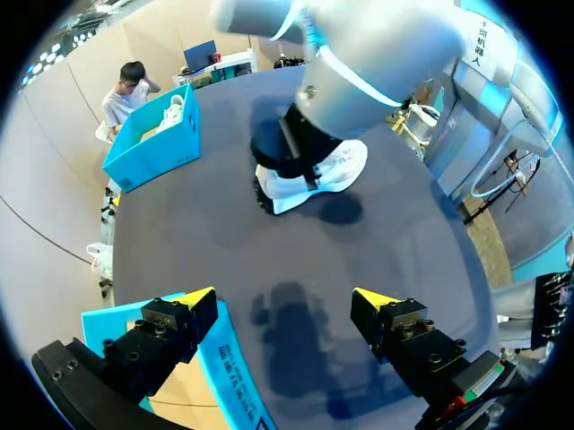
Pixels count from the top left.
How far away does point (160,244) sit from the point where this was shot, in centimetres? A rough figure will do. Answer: 38 cm
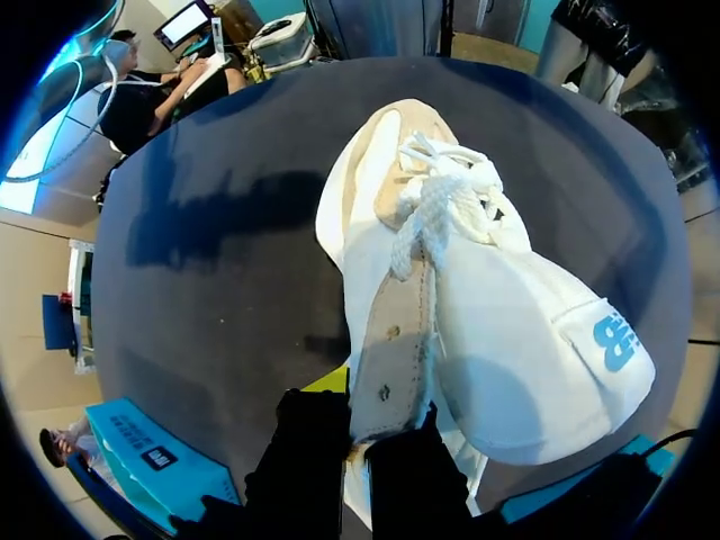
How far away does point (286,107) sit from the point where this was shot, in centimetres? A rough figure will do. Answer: 27 cm
